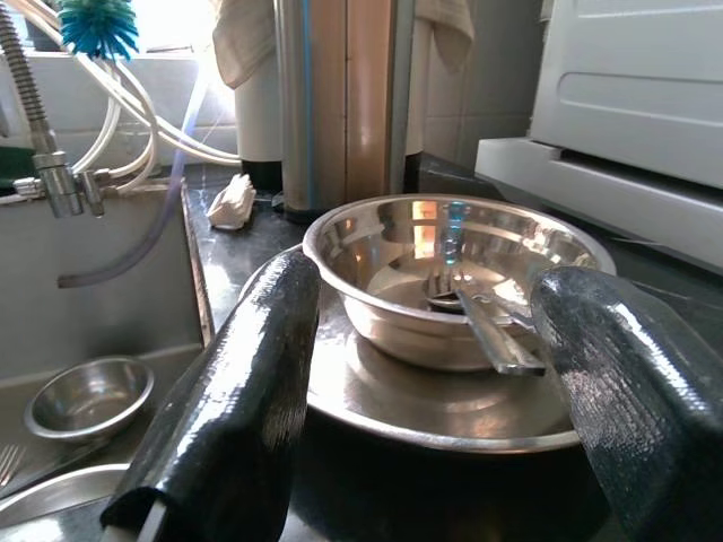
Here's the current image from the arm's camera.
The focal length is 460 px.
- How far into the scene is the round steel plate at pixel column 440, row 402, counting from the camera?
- About 20 cm.
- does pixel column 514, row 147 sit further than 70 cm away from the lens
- No.
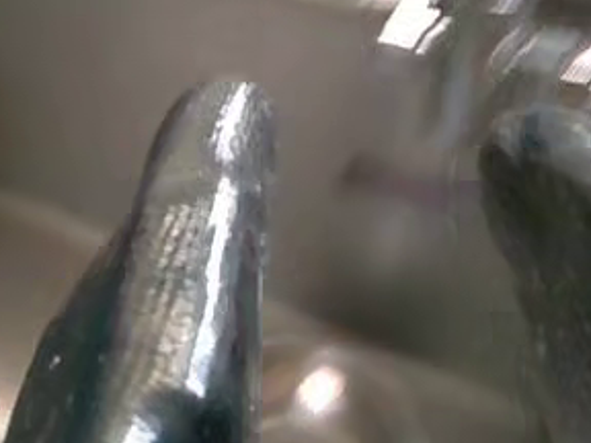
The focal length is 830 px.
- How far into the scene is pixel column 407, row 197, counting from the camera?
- About 43 cm.
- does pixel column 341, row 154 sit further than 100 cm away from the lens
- No.
